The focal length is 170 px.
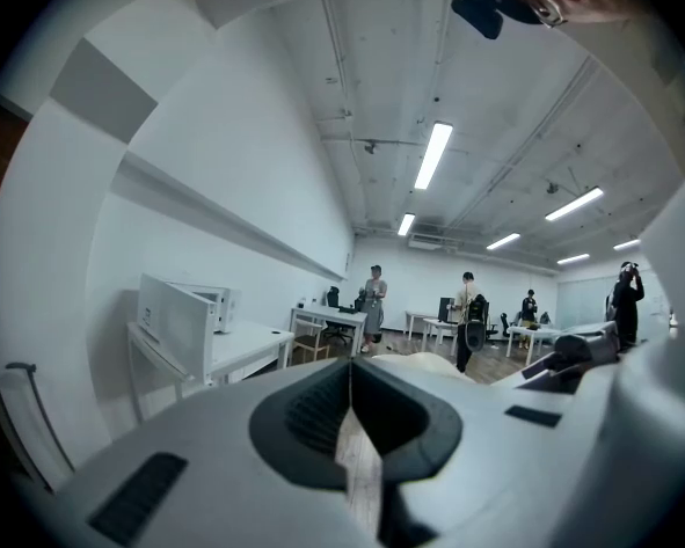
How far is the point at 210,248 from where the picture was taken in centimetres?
102.7

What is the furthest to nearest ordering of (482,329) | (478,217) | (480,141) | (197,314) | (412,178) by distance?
(478,217) > (412,178) > (482,329) > (480,141) > (197,314)

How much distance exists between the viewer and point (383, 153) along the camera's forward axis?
2234mm

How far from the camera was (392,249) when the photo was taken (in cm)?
495.4

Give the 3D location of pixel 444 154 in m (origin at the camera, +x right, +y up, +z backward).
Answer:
(1.457, 1.745, -2.004)

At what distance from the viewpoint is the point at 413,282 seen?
4.748 metres

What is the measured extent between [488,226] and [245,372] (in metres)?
5.528

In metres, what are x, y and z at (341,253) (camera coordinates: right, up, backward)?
(-0.029, 0.473, -3.934)

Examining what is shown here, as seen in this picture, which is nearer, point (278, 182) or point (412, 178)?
point (278, 182)

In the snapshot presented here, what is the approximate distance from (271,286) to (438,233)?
433.6 centimetres

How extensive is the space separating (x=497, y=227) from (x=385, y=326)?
13.395ft

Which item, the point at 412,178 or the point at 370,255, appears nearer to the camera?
the point at 412,178

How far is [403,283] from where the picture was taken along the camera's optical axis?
4806mm

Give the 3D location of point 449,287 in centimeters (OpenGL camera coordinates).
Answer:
(305.1, -40.5, -450.1)

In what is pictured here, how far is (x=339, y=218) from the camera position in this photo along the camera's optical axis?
3.358 m

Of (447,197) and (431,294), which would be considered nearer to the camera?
(447,197)

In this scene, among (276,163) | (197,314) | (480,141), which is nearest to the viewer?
(197,314)

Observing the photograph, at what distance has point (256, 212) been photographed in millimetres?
1217

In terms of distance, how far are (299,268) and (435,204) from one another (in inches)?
119.07

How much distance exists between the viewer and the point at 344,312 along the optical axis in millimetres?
2748

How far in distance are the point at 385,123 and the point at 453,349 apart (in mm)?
4255

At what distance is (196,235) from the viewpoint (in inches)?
35.72

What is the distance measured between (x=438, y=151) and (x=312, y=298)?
9.168ft
